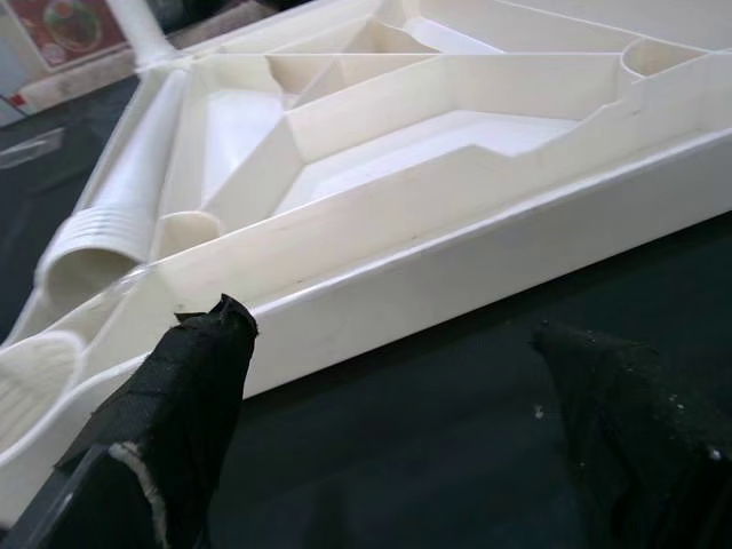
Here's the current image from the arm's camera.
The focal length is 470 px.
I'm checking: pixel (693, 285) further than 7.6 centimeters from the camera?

yes

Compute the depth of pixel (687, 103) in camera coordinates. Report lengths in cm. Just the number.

14.3

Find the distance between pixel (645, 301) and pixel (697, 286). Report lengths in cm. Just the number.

1.6

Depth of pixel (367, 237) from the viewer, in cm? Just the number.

15.1

